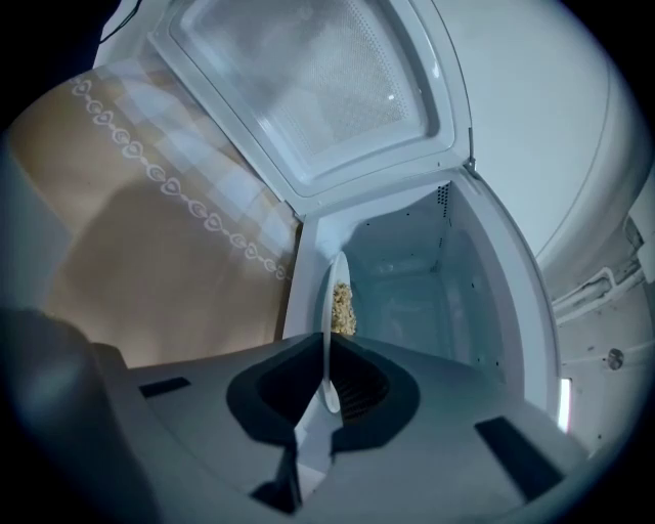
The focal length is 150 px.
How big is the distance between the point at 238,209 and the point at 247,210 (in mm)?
10

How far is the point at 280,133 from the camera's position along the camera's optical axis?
0.138 m

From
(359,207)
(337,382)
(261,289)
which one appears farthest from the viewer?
(359,207)

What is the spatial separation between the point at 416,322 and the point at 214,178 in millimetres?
400

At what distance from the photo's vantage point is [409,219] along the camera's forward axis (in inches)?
8.30

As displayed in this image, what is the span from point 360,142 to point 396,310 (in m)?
0.320

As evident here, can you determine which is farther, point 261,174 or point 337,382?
point 261,174

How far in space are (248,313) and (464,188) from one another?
0.264 m

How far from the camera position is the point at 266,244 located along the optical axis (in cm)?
17.4

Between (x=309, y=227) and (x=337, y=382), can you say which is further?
(x=309, y=227)

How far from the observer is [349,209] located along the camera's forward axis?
0.202 m

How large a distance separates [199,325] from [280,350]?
8.4 cm

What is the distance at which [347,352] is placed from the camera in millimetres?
79

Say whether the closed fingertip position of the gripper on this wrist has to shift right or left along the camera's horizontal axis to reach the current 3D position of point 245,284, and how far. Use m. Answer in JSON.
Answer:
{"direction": "left", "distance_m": 0.076}

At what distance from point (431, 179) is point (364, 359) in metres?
0.194

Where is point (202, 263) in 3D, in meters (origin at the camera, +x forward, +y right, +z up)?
(0.110, -0.106, -0.003)

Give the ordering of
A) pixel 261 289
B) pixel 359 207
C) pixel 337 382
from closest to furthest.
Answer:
pixel 337 382 → pixel 261 289 → pixel 359 207

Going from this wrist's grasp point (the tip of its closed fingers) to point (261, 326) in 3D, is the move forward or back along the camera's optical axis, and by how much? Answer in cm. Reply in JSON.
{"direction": "forward", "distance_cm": 4.5}

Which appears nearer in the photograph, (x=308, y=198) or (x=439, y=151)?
(x=439, y=151)

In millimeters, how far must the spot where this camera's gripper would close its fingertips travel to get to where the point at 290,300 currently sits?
74

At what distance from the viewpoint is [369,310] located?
0.340 meters

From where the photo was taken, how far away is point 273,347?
76mm

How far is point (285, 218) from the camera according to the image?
0.669ft

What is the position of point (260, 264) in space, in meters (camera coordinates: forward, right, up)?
(0.164, -0.075, -0.005)

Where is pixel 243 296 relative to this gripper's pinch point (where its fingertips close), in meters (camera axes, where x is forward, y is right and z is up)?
(0.034, -0.077, 0.017)

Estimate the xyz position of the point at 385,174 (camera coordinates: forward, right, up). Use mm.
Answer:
(159, 66, 98)

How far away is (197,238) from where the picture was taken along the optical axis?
0.107 metres
